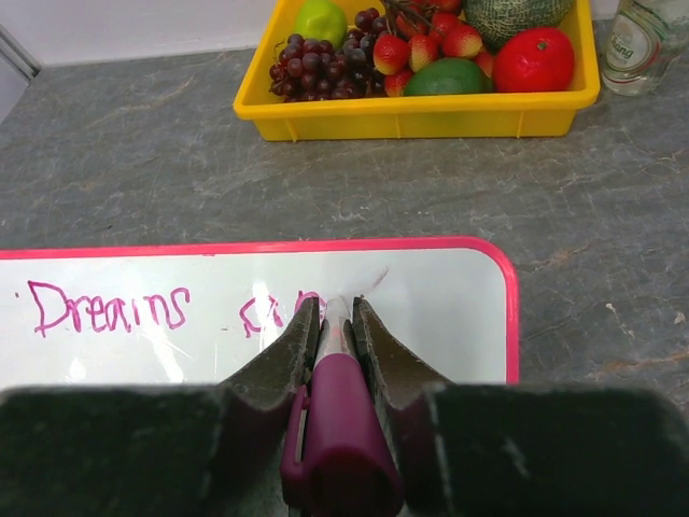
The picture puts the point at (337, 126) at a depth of forty-seven centimetres.
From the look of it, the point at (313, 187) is forty-seven centimetres from the camera.
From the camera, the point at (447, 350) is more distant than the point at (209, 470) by eighteen centimetres.
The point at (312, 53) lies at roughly forty-eight centimetres from the camera.
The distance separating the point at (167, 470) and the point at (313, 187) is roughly forty-five centimetres.
